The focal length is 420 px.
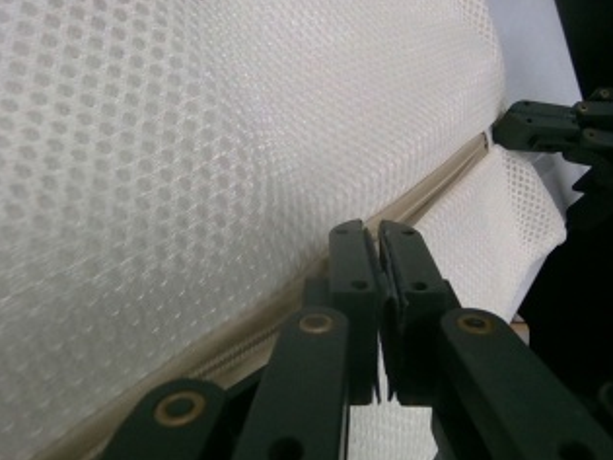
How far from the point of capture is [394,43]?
179 mm

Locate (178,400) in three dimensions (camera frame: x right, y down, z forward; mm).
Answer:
(-17, 23, 58)

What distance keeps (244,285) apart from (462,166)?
0.462 feet

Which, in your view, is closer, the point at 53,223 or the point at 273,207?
the point at 53,223

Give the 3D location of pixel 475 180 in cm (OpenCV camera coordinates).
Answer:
(8.4, -2.5, 20.5)

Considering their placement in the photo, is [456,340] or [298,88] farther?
[298,88]

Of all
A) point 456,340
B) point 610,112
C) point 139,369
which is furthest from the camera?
point 610,112

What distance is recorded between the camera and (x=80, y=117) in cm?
9.7

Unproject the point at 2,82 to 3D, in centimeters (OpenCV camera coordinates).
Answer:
(-6.2, -3.0, 8.9)

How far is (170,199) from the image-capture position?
0.106m

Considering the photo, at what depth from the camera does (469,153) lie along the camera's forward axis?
0.681 feet

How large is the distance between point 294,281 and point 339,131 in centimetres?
6.5

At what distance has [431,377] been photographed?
0.077m

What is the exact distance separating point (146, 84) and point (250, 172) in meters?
0.033

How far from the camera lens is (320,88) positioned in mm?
152

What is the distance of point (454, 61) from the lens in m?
0.201

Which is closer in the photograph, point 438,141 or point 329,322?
point 329,322

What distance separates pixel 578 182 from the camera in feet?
0.845

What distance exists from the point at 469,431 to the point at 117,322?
0.076 meters

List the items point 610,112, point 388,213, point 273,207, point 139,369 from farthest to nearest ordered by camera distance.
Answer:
point 610,112 → point 388,213 → point 273,207 → point 139,369

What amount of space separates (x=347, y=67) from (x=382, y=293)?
0.108 meters

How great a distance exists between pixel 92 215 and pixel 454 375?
0.265 feet

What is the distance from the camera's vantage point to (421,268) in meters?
0.083
